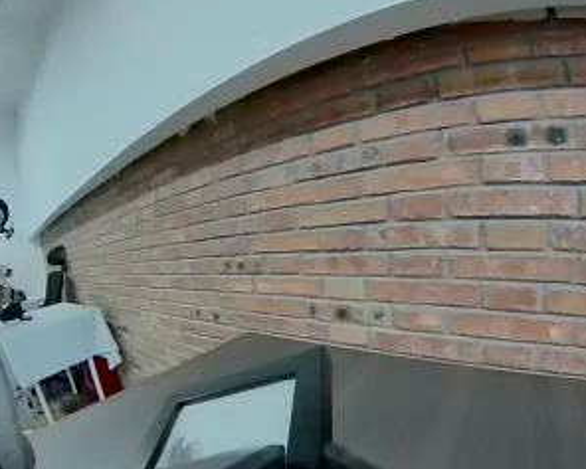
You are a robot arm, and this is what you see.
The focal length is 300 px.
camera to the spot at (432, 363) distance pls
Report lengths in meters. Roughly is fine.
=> 0.56 meters from the camera.
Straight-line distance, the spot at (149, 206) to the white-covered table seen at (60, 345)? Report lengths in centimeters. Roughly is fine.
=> 102 centimeters
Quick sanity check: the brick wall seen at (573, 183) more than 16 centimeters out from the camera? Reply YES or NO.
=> YES
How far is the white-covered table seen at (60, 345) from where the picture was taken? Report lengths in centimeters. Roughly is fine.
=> 139 centimeters, roughly.
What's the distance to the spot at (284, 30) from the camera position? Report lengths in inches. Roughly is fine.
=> Its depth is about 23 inches.
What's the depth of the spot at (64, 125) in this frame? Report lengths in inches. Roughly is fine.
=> That's 61 inches.
